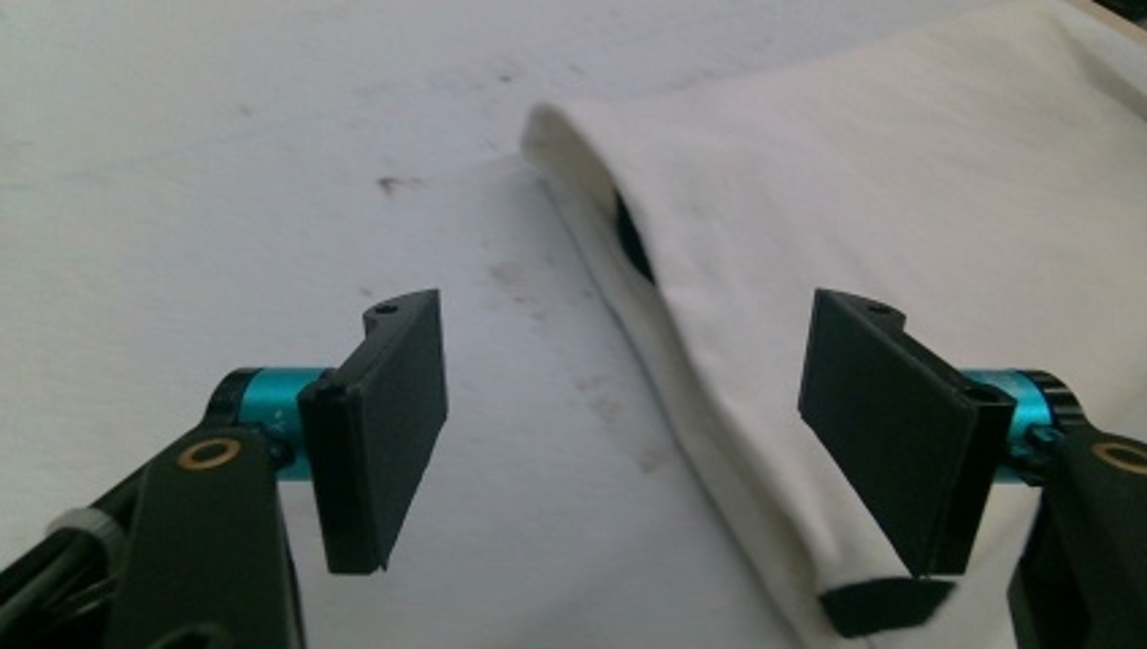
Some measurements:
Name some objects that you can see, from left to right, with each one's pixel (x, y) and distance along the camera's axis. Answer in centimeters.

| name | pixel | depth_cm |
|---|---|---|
| black object | [193, 547] | 6.6 |
| black object | [626, 231] | 19.2 |
| black object | [921, 442] | 9.5 |
| white cloth | [980, 177] | 25.6 |

